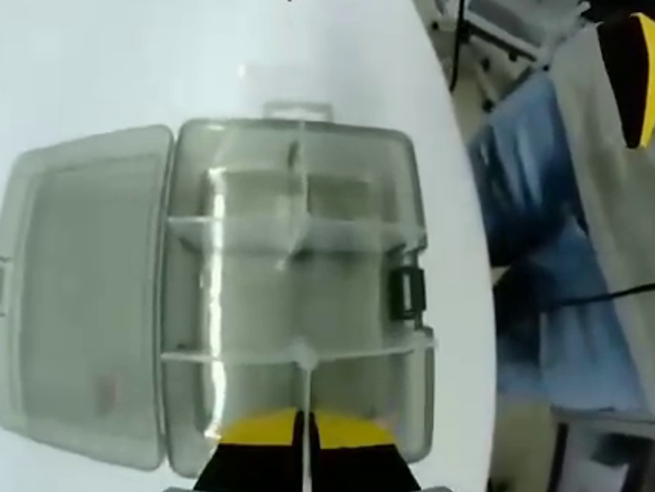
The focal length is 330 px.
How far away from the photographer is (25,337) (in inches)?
4.76

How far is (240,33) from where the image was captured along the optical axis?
0.22 metres

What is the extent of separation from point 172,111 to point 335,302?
0.532 feet

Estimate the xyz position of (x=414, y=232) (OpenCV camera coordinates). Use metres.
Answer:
(0.040, -0.006, 0.147)

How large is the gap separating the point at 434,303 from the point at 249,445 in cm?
14.8

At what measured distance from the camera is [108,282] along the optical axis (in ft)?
0.47

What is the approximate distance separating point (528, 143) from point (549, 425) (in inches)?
51.58

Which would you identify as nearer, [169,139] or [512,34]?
[169,139]

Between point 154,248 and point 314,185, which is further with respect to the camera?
point 314,185

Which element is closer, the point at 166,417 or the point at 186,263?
the point at 166,417

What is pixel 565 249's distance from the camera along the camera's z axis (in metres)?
0.26

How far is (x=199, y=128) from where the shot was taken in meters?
0.14

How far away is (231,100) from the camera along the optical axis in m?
0.20

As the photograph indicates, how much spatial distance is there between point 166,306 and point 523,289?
353 millimetres

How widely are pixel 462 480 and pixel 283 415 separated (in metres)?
0.17

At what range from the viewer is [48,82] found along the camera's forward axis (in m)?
0.17

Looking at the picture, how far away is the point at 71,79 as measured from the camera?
0.582 ft

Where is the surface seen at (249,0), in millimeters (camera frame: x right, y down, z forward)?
(-64, -228, 232)

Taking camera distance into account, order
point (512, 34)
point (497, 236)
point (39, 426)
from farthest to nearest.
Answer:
point (512, 34), point (497, 236), point (39, 426)

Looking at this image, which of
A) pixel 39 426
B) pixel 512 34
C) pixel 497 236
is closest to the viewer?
pixel 39 426

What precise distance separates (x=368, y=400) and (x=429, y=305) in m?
0.07

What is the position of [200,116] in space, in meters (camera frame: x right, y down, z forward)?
(-0.081, -0.087, 0.191)

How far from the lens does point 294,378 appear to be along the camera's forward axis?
0.538 feet
